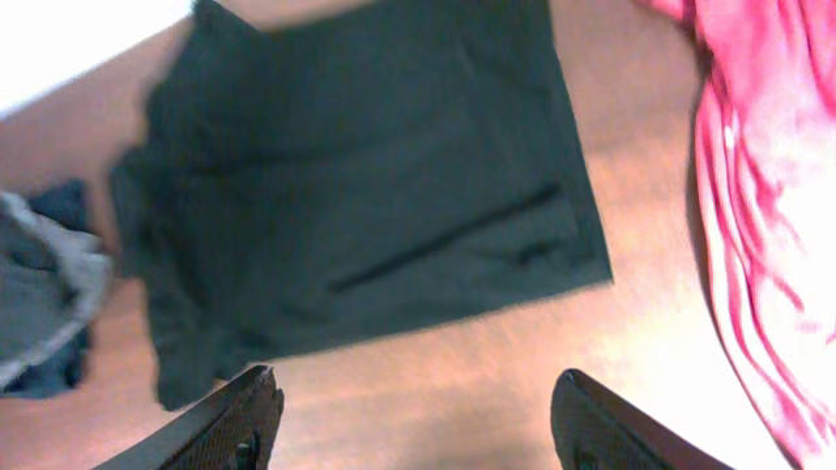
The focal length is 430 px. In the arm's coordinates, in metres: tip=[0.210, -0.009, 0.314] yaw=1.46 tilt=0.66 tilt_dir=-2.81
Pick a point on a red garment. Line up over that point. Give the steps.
Red garment: at (764, 132)
Where the gripper would land: (524, 324)
Gap right in the picture ≈ 0.197 m
Gap up in the picture ≈ 0.158 m
Picture right, in the arm's axes = (cos(yaw), sin(yaw)) = (cos(1.46), sin(1.46)) = (0.111, 0.994)
Picture up, in the arm's axes = (-sin(yaw), cos(yaw)) = (-0.994, 0.111)
Move = gap right * picture right + gap up * picture up = 0.197 * (0.111, 0.994) + 0.158 * (-0.994, 0.111) = (-0.135, 0.213) m
New position = tip + move = (0.210, -0.009) + (-0.135, 0.213) = (0.075, 0.204) m
Length of the move = sqrt((-0.135)^2 + 0.213^2) = 0.252 m
Lined up to begin with (within 0.02 m)? 0.252 >= 0.02, so no
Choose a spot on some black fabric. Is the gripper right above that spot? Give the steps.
Black fabric: at (353, 195)
Where the gripper would land: (524, 324)
Gap right in the picture ≈ -0.185 m
Gap up in the picture ≈ 0.141 m
Picture right, in the arm's axes = (cos(yaw), sin(yaw)) = (cos(1.46), sin(1.46)) = (0.111, 0.994)
Picture up, in the arm's axes = (-sin(yaw), cos(yaw)) = (-0.994, 0.111)
Move = gap right * picture right + gap up * picture up = -0.185 * (0.111, 0.994) + 0.141 * (-0.994, 0.111) = (-0.161, -0.168) m
New position = tip + move = (0.210, -0.009) + (-0.161, -0.168) = (0.049, -0.177) m
Length of the move = sqrt((-0.161)^2 + (-0.168)^2) = 0.233 m
Lined up (within 0.02 m)? 0.233 >= 0.02, so no
